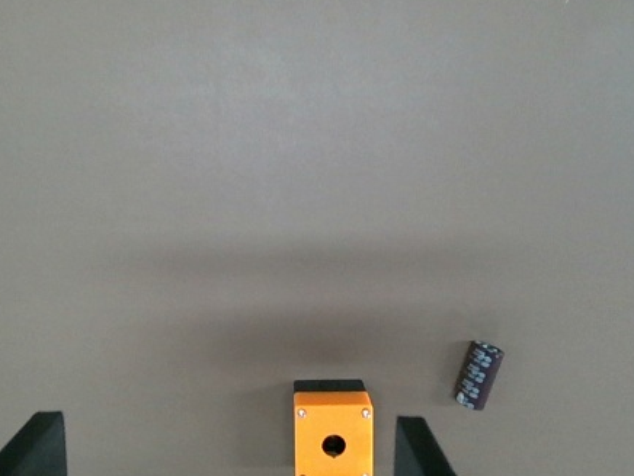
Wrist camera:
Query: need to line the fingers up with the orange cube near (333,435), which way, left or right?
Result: right
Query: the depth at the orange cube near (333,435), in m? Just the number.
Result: 0.530
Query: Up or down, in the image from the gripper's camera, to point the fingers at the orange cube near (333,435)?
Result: down
